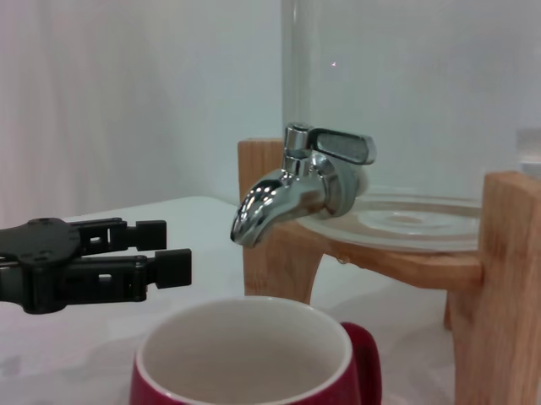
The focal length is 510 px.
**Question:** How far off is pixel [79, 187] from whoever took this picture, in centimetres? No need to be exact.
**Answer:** 116cm

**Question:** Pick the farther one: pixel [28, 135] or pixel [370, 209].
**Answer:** pixel [28, 135]

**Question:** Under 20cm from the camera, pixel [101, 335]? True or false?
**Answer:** false

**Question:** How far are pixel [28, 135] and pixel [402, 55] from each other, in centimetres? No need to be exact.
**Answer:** 131cm

